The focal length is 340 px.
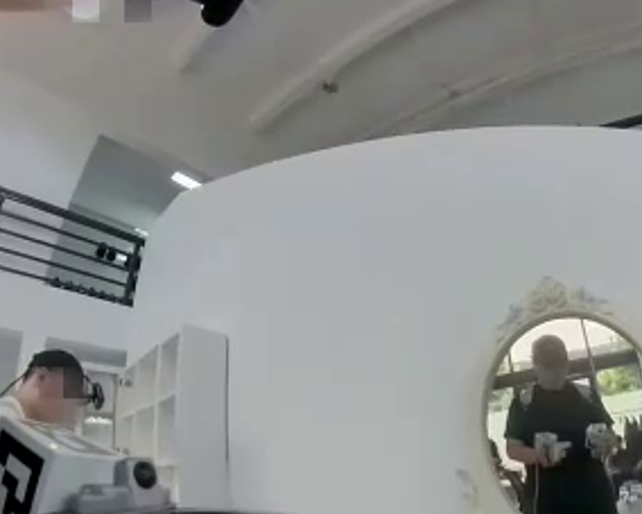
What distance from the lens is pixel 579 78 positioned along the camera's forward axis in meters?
3.837

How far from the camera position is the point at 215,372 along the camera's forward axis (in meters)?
1.684

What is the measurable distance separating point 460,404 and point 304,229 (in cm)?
108.7

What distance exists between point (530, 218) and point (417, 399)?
632 millimetres

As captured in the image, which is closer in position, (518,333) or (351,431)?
(518,333)

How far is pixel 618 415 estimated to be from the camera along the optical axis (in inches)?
20.24

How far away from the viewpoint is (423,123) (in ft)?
16.238

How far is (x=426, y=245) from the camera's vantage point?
111.7 cm

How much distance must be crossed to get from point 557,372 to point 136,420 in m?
2.138

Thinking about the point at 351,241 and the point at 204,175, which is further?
the point at 204,175

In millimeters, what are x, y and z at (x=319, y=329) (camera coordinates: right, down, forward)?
(-10, 267, 1314)

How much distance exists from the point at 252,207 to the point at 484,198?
1.409 metres

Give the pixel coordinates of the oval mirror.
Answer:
(573, 429)

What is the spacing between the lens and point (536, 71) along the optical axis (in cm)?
409.2

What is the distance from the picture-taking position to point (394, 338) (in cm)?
104.7

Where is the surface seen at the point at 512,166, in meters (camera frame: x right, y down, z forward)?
(0.581, -0.328, 1.032)

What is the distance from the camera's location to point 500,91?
4.360 meters

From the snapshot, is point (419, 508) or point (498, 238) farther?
point (498, 238)
